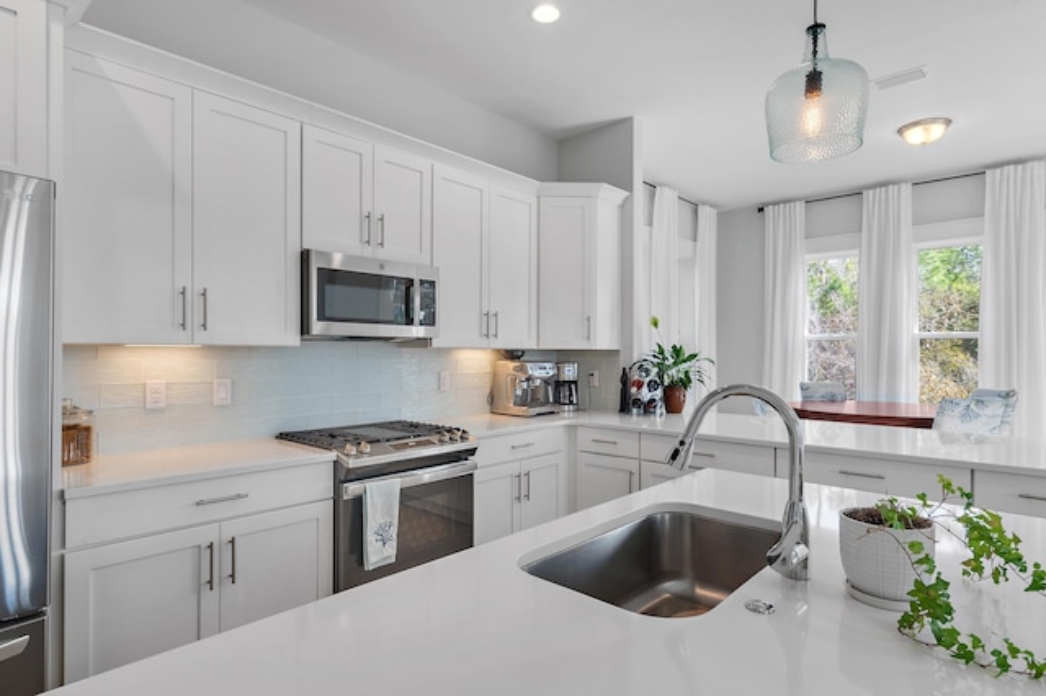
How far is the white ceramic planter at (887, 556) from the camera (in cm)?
95.9
